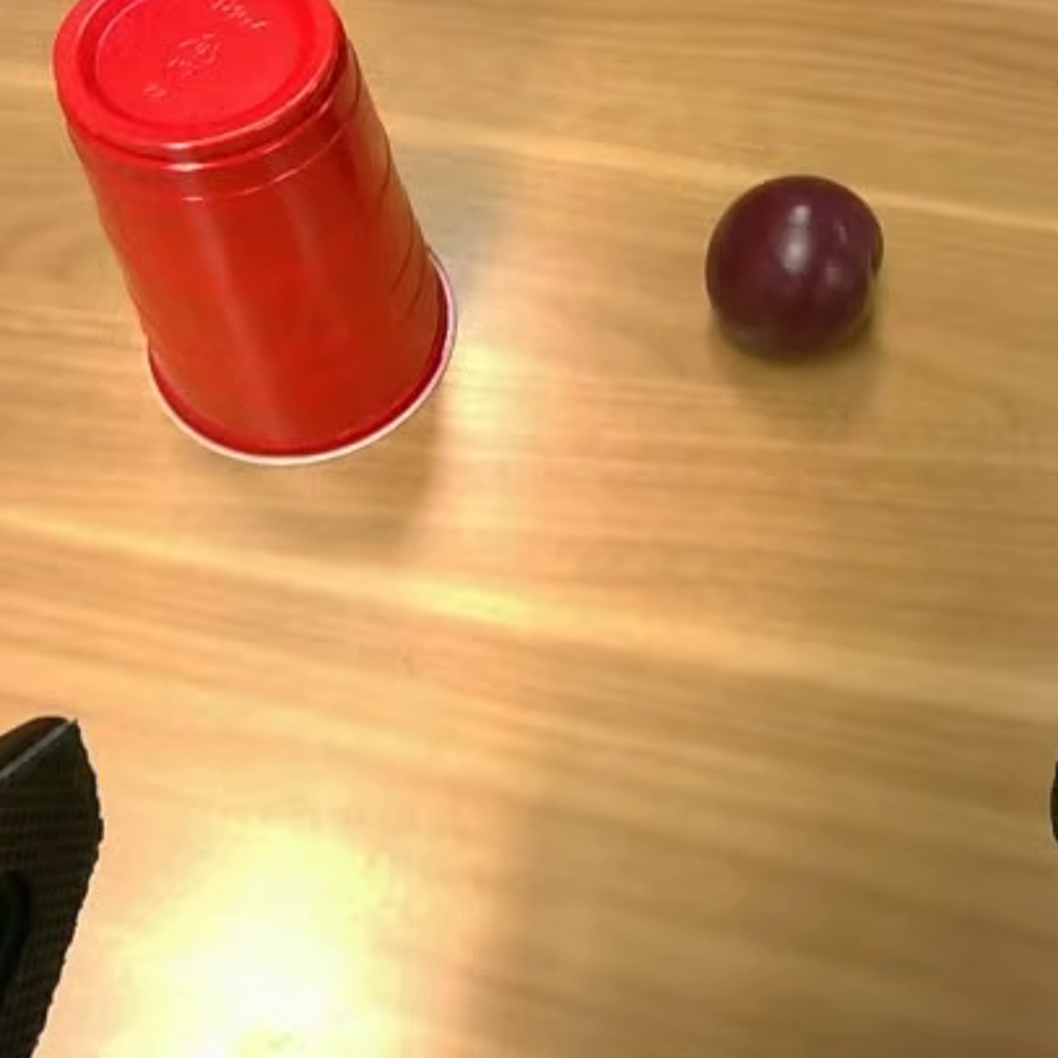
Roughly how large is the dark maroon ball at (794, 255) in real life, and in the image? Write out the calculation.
Physical size ≈ 5.2 cm
Opposite edges: (794, 175), (794, 357)
Apparent size = 357 − 175 = 182 px
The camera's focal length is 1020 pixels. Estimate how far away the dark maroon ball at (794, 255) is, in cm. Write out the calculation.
Depth = focal length × physical size ÷ apparent size = 1020 × 5.2 ÷ 182 = 29.1 cm
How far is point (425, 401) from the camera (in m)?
0.306
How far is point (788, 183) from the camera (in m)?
0.292
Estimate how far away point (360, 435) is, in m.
0.297
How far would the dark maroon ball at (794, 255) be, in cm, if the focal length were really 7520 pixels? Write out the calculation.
Depth = focal length × physical size ÷ apparent size = 7520 × 5.2 ÷ 182 = 214.9 cm
